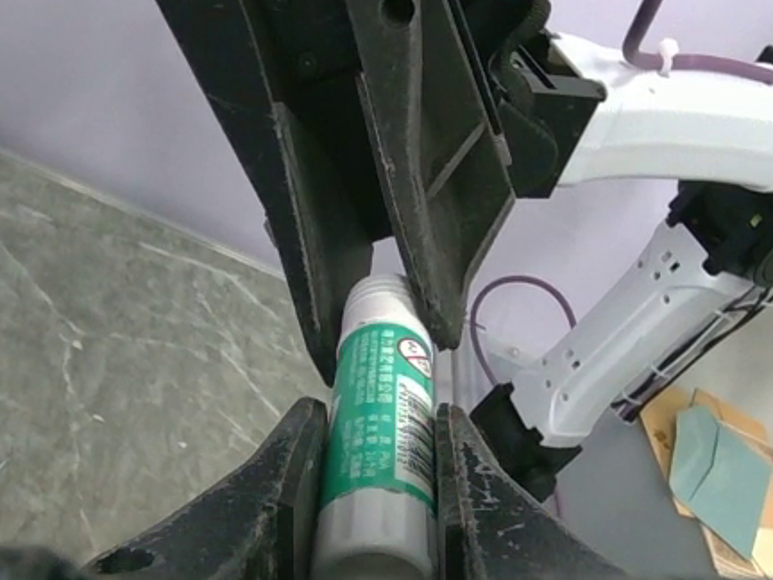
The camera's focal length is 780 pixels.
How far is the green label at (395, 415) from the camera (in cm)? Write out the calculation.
Real size ≈ 1.7 cm
Endpoints: (334, 413), (431, 417)
Apparent size = √((431 − 334)² + (417 − 413)²) = 97 px
Depth = focal length × real size ÷ apparent size = 780 × 1.7 ÷ 97 = 13.7 cm
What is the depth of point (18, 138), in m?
0.793
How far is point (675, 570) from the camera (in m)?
0.831
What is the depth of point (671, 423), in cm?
103.1
